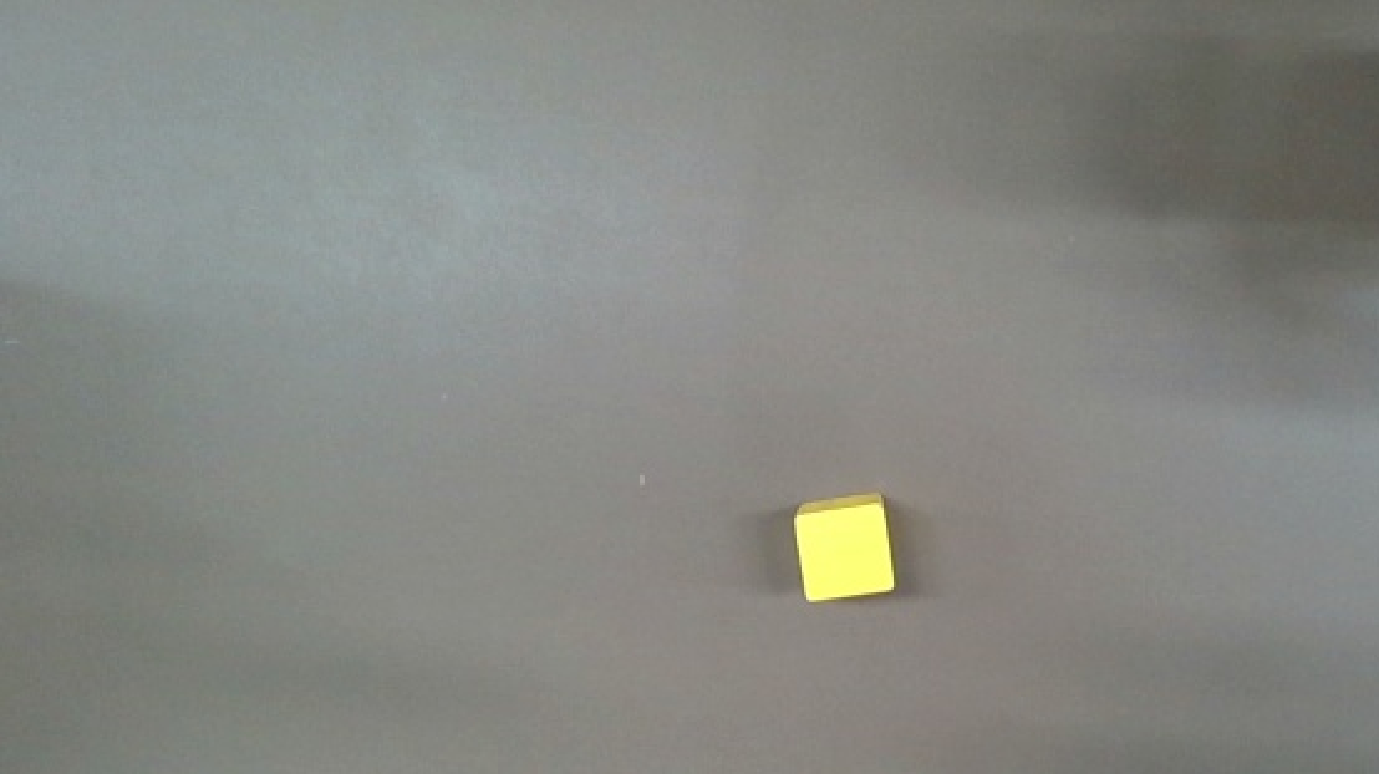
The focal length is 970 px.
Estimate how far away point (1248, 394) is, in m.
0.553
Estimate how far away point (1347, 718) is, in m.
0.575
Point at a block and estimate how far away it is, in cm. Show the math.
Position in the image: (845, 548)
Edge pixels: (837, 499), (850, 597)
Size in pixels = √((850 − 837)² + (597 − 499)²) = 99 px
Real size ≈ 5.5 cm
Depth = focal length × real size ÷ size in pixels = 970 × 5.5 ÷ 99 = 53.9 cm
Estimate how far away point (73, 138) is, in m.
0.578
